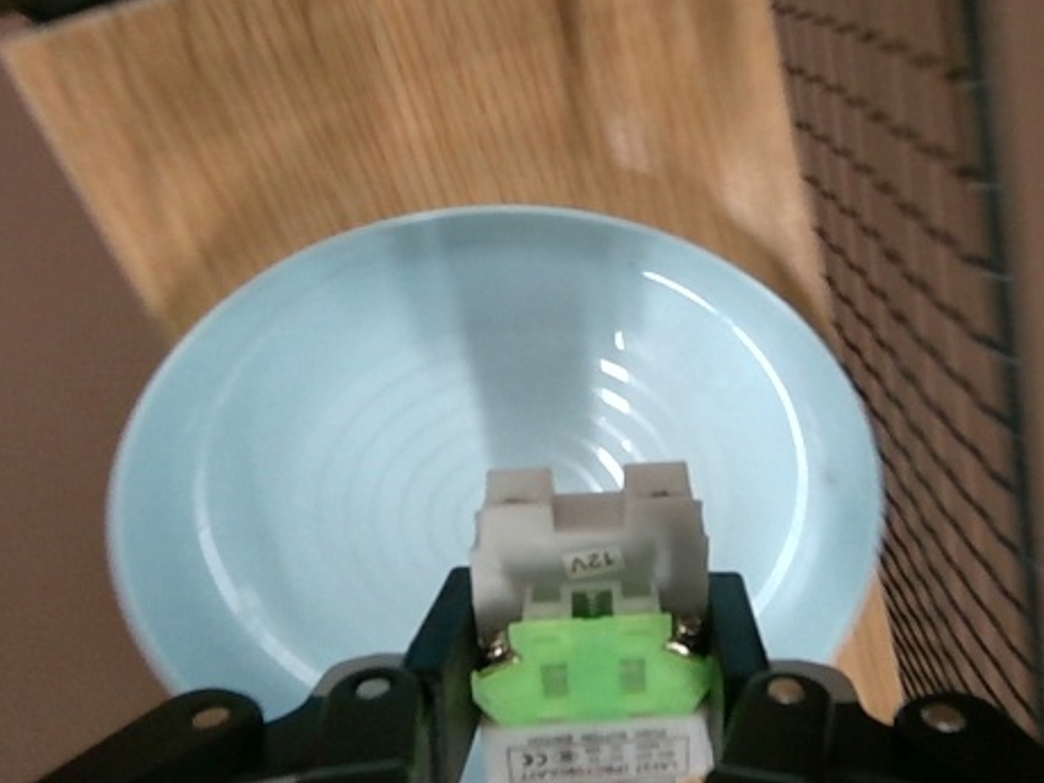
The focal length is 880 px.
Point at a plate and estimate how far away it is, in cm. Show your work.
Location: (309, 445)
Opposite edges: (112, 488), (864, 411)
Size in the image = sqrt((864 - 112)^2 + (488 - 411)^2) = 756 px
Real size: about 17.1 cm
Depth = focal length * real size / size in the image = 880 * 17.1 / 756 = 19.9 cm
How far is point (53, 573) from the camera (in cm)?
40.5
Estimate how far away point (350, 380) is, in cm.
20.9
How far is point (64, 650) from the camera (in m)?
0.425
